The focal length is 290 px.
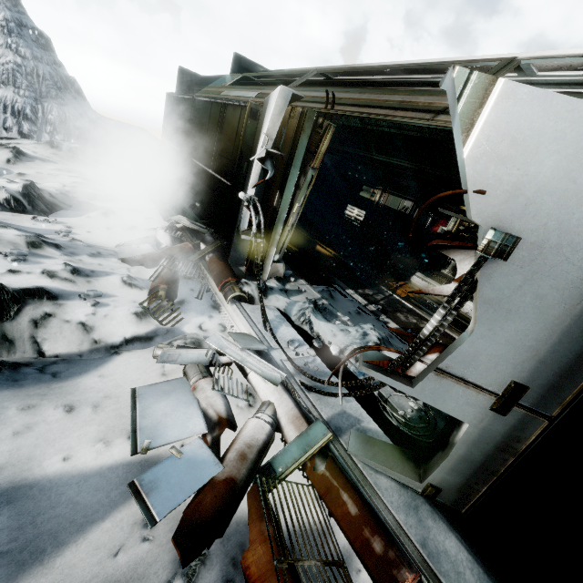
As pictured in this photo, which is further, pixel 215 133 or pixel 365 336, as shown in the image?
pixel 215 133

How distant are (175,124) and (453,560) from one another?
1123 centimetres

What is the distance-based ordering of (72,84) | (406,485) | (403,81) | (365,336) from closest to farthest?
1. (406,485)
2. (365,336)
3. (403,81)
4. (72,84)

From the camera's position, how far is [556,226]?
1547 millimetres

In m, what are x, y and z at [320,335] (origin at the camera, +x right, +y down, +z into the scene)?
(0.39, 0.61, 4.00)

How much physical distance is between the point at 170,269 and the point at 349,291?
4.25 meters

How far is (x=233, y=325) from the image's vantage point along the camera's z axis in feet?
13.3

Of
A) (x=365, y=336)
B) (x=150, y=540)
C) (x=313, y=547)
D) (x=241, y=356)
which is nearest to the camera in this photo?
(x=150, y=540)

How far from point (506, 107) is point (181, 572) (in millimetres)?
3042

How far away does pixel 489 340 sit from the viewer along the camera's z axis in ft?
6.00

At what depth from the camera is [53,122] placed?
10.7 metres

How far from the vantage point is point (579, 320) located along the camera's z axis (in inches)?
65.0

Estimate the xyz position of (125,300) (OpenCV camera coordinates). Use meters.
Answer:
(-2.15, 0.11, 3.77)

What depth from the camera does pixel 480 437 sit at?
6.74ft

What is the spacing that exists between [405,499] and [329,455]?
0.66 meters

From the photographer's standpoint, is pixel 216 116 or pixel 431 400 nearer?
pixel 431 400

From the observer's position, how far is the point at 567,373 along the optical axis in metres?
1.76

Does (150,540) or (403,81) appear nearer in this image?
(150,540)

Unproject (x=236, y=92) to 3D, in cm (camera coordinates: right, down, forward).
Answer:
(-128, -461, 675)

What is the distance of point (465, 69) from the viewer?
4.77 ft

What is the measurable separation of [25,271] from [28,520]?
8.82ft

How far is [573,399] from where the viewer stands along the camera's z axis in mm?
1794

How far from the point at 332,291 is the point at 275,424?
4.48 m
